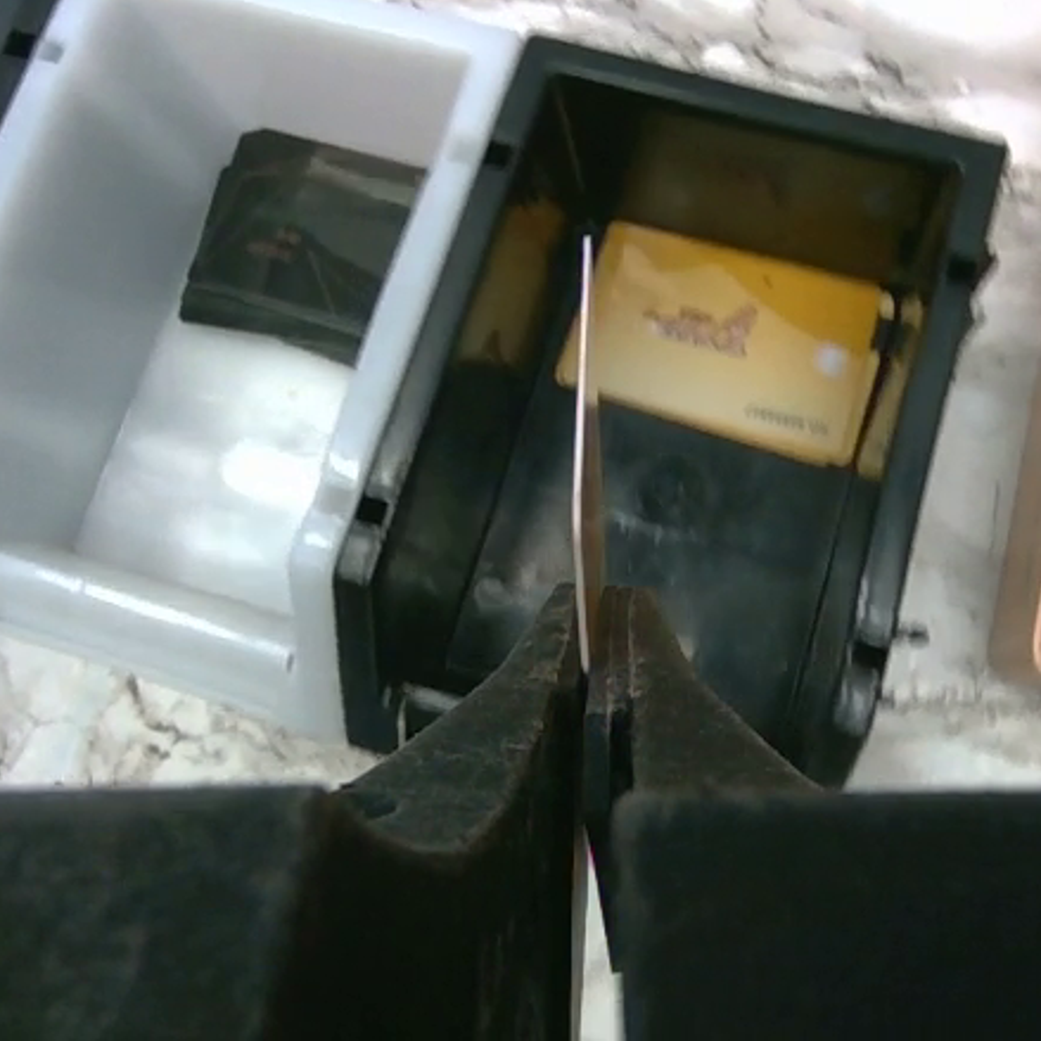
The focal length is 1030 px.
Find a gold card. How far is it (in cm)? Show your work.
Position in the image: (736, 354)
Endpoints: (708, 429), (751, 254)
Size in pixels = √((751 - 708)² + (429 - 254)²) = 180 px
Actual size ≈ 5.5 cm
Distance = focal length · actual size / size in pixels = 1030 · 5.5 / 180 = 31.5 cm
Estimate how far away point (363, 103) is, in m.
0.286
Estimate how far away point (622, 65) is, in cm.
24.7
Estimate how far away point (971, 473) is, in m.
0.300
